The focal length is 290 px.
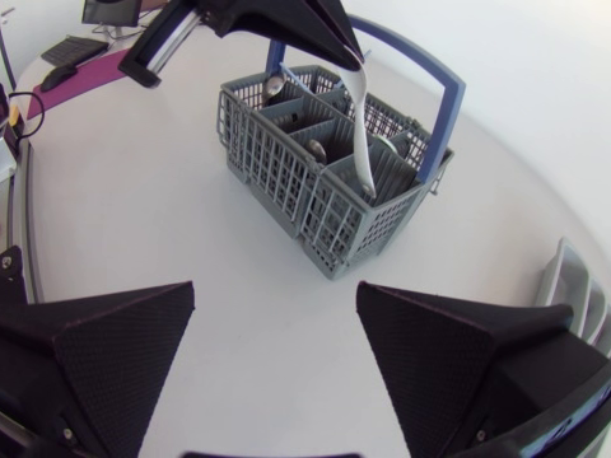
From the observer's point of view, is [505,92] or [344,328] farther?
[505,92]

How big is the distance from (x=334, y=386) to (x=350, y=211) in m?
0.153

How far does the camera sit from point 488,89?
1.772ft

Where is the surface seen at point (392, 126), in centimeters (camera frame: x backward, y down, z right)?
(-31.0, -11.7, 10.3)

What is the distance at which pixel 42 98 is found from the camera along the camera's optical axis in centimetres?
43.5

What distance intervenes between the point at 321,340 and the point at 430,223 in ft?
0.721

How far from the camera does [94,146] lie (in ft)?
1.177

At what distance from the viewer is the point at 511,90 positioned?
49.5 cm

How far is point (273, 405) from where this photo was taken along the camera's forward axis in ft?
0.695

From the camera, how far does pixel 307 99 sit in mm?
294

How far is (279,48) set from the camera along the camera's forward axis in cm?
28.4

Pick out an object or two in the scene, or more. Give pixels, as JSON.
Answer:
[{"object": "slim white utensil", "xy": [363, 127]}]

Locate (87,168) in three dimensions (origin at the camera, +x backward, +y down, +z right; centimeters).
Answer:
(-33.0, -8.6, -31.8)

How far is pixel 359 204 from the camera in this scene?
0.663 feet

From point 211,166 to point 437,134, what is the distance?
284 mm

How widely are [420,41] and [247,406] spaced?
0.830 meters

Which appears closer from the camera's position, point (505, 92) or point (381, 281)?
point (381, 281)

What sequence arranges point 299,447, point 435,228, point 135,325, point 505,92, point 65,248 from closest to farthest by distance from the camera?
point 135,325
point 299,447
point 65,248
point 435,228
point 505,92
